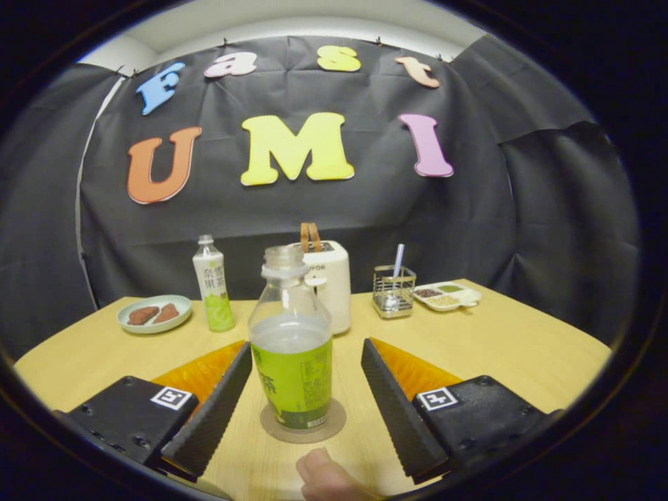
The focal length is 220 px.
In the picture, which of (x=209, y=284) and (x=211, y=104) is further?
(x=211, y=104)

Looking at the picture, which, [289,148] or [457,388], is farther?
[289,148]

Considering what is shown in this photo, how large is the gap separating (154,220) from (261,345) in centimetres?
69.9

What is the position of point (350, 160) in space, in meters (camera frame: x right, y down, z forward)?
(0.057, -0.323, 0.651)

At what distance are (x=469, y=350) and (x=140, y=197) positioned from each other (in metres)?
0.99

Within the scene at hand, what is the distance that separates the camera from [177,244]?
570 mm

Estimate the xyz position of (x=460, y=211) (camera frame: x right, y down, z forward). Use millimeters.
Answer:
(458, -159, 703)

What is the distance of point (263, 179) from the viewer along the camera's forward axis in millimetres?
615

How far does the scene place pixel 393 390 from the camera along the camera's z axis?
8.3 cm

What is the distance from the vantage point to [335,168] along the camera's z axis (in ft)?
2.12

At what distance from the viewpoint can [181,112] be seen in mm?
524

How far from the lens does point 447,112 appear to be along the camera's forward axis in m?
0.66

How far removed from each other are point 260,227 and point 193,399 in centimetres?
60.0

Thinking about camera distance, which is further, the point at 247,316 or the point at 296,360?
the point at 247,316

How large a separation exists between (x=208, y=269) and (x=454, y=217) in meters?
0.76

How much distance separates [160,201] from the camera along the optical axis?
54.7 cm

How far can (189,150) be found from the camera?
554 mm

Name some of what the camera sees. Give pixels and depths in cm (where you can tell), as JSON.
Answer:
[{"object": "white appliance", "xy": [328, 282], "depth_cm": 35.7}, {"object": "plate", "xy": [154, 314], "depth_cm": 39.7}, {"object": "divided dish", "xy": [447, 296], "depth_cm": 49.5}, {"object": "table", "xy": [485, 341], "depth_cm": 29.5}, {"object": "wire holder", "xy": [393, 292]}]
